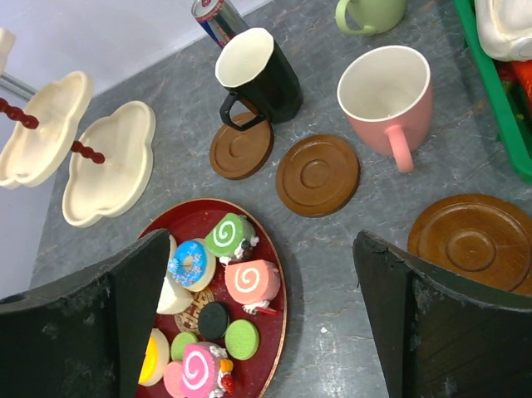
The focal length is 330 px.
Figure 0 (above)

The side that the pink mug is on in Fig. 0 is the right.
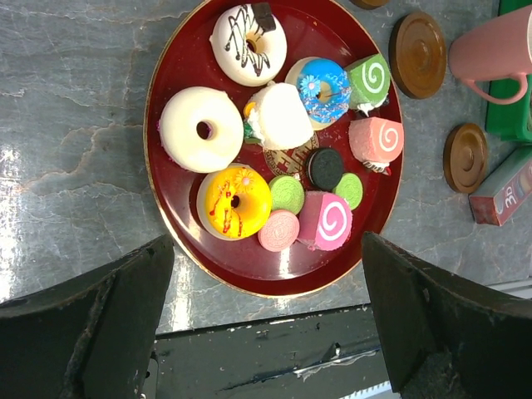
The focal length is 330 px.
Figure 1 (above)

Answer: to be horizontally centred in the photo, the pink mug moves left.
